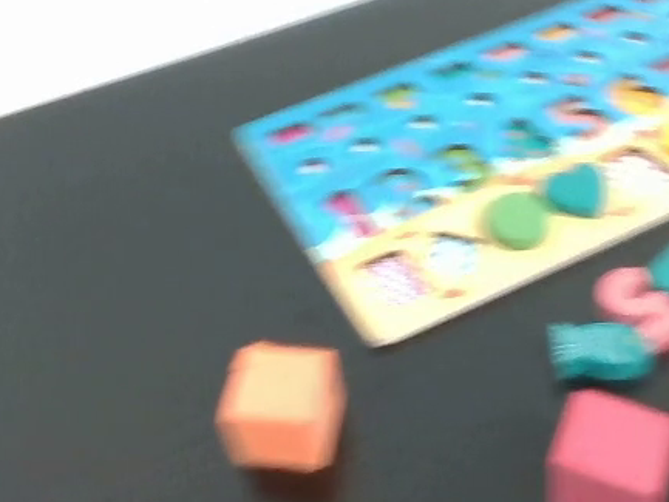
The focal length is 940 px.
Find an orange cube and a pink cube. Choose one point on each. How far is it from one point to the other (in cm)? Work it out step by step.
Orange cube: pixel (280, 413), depth: about 38.5 cm
Pink cube: pixel (614, 451), depth: about 36.2 cm
Offset across the image: about 13.1 cm
Depth offset = 38.5 - 36.2 = 2.3 cm
Straight-line distance = sqrt(offset across the image^2 + depth offset^2) = sqrt(13.1^2 + 2.3^2) = 13.3 cm
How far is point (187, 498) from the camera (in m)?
0.395
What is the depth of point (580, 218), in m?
0.500
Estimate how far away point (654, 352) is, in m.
0.426
